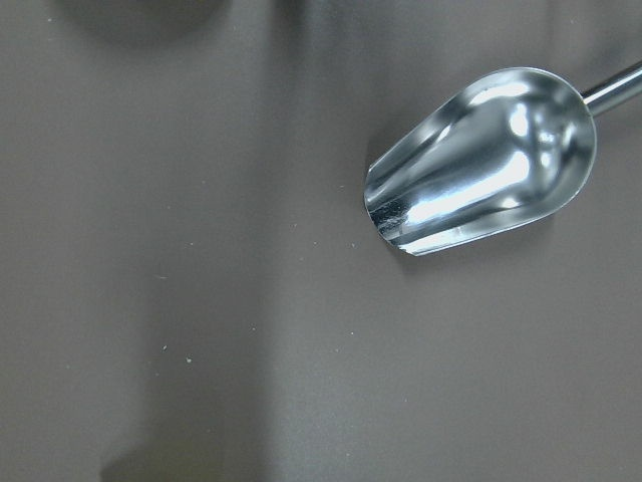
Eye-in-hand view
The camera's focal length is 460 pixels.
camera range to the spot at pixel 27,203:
0.33 m.
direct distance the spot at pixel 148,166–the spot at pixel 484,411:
0.30 m.
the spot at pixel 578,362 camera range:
0.33 m.
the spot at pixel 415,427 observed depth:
0.33 m.
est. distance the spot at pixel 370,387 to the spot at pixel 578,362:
0.15 m.
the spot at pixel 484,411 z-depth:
0.33 m.
